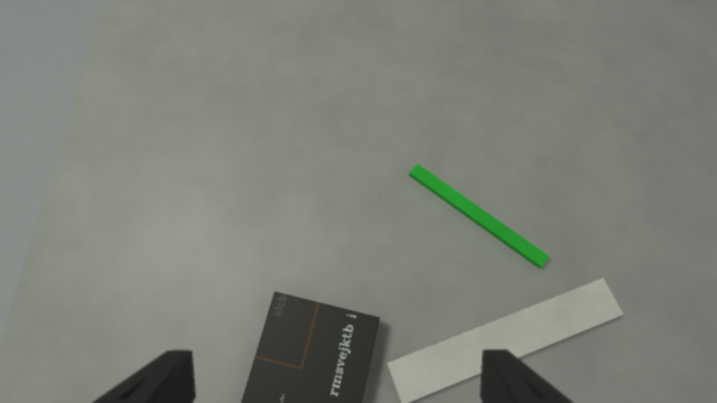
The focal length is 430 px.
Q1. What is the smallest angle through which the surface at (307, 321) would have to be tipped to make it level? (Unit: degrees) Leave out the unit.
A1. 0

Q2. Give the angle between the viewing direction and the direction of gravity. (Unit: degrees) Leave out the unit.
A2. 19

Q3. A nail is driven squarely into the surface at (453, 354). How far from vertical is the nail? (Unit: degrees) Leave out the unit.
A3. 0

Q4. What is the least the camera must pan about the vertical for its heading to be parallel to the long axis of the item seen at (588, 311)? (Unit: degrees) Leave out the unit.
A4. 67

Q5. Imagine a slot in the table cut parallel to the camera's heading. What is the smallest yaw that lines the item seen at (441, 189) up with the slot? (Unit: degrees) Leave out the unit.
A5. 55

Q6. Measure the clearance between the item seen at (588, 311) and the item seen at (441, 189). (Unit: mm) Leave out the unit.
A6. 24

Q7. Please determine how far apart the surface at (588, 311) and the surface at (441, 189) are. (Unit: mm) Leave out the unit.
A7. 145

